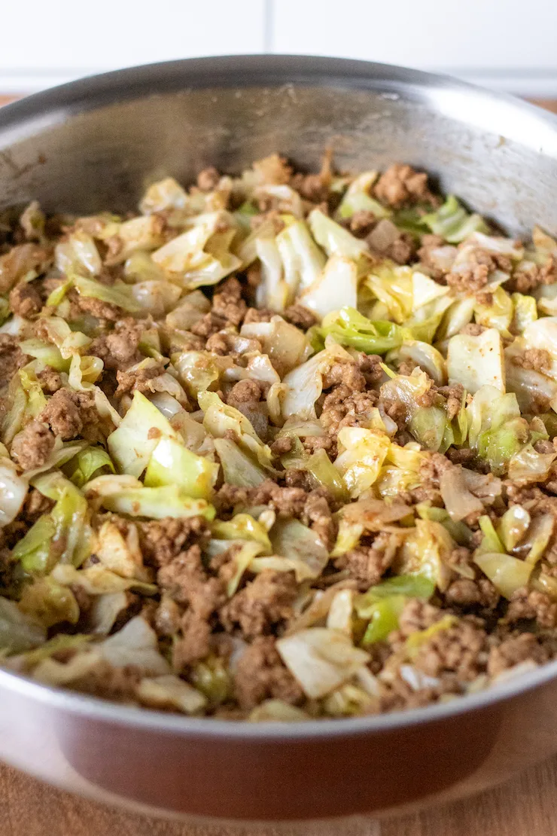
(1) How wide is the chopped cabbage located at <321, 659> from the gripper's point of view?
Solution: 3.5 centimeters
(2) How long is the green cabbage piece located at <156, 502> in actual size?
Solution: 5.5 centimeters
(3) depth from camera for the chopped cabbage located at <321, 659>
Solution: 50.6 centimeters
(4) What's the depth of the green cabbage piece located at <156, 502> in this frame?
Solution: 56.0 centimeters
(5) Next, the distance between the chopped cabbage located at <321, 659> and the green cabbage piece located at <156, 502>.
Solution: 10.7 centimeters
